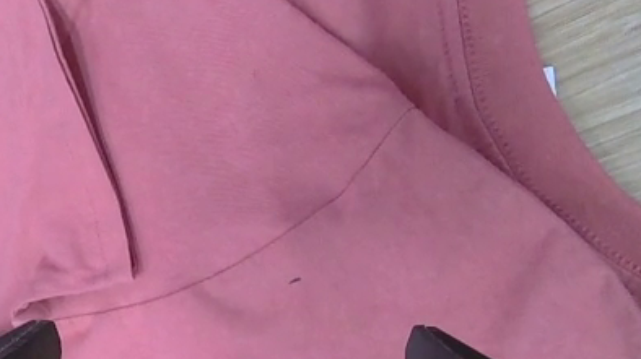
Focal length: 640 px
Along the direction of approach, how far does the pink shirt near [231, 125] lie ahead of the tips?
a: 3.1 in
b: 8.5 in
c: 1.9 in
d: 5.2 in
-> d
